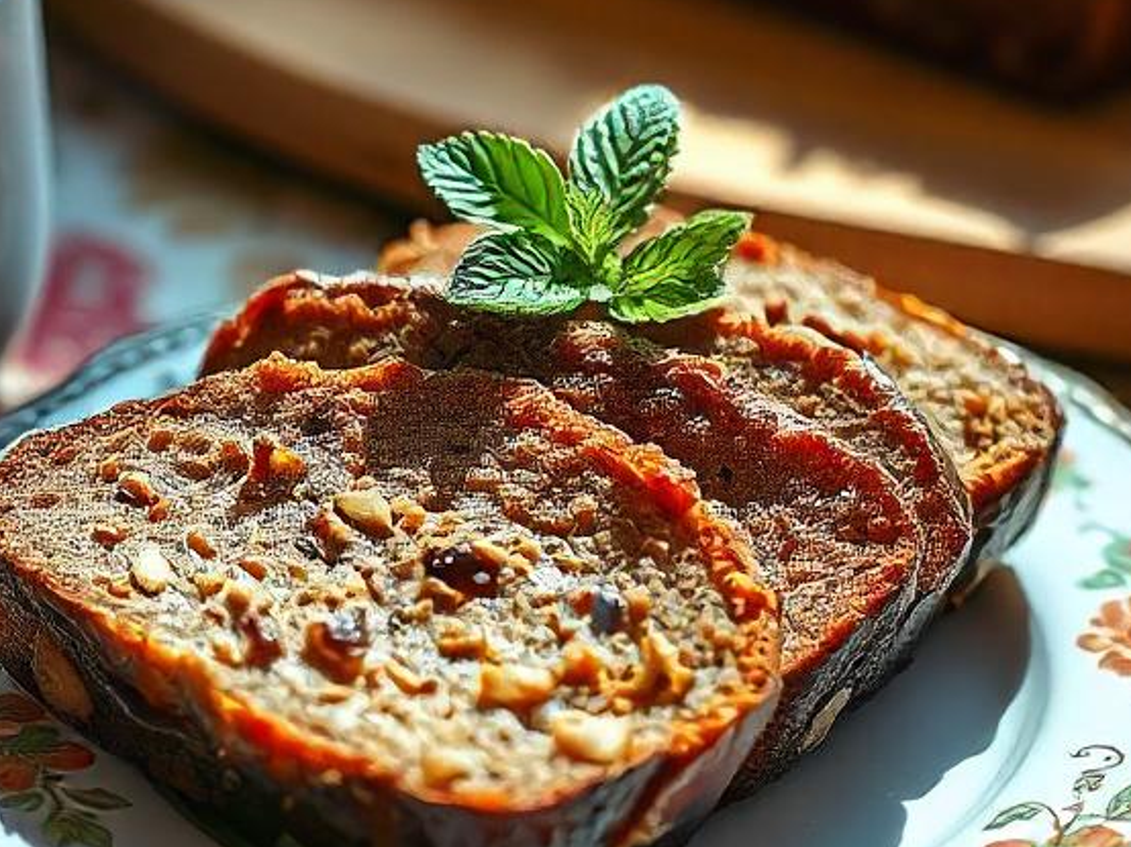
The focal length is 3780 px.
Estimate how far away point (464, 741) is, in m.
0.55
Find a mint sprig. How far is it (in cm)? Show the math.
Location: (580, 219)
Endpoints: (425, 182), (740, 235)
Apparent size = sqrt((740 - 425)^2 + (235 - 182)^2) = 319 px
Physical size ≈ 5.3 cm
Depth = focal length * physical size / apparent size = 3780 * 5.3 / 319 = 62.8 cm
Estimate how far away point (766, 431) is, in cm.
59.8
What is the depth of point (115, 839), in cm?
56.8
